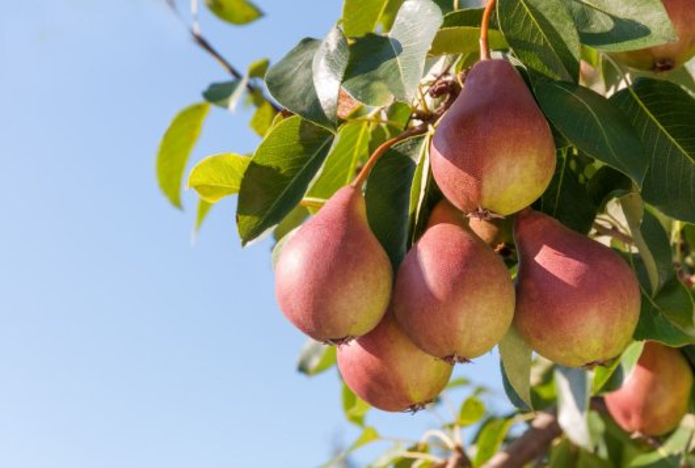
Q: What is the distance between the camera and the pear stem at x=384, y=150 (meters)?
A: I'd estimate 0.879 m.
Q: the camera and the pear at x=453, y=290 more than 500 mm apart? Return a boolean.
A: true
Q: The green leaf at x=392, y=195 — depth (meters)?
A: The green leaf at x=392, y=195 sits about 0.872 m away.
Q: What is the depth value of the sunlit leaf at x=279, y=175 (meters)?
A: The sunlit leaf at x=279, y=175 sits about 0.893 m away.
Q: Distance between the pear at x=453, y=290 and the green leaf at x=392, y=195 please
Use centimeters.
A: I get 11.0 cm.
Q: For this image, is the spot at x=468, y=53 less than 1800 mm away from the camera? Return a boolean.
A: true
